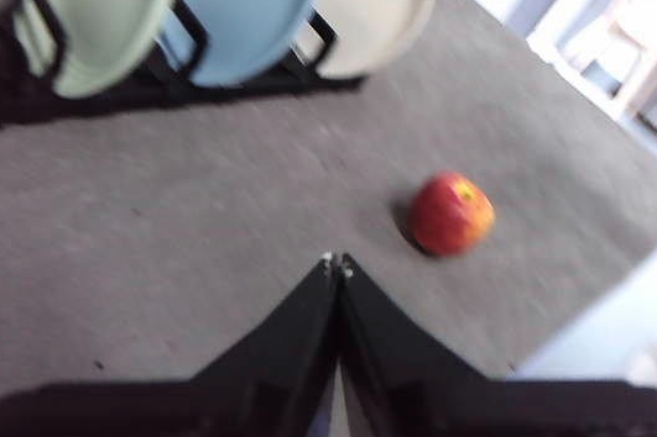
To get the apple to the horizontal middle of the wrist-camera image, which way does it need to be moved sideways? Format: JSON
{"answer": "left"}
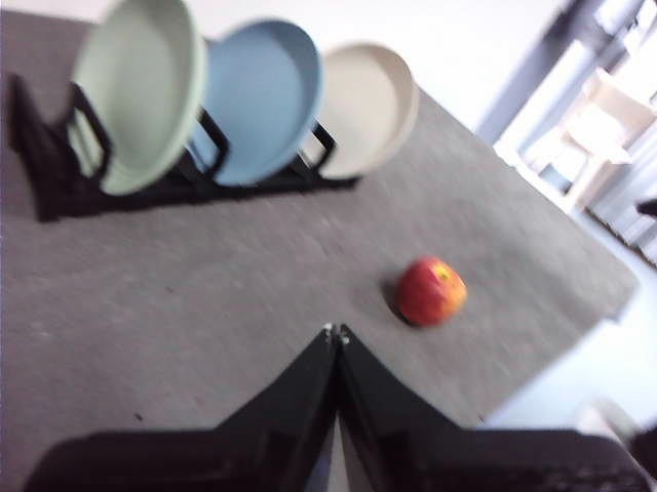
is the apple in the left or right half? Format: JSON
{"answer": "right"}
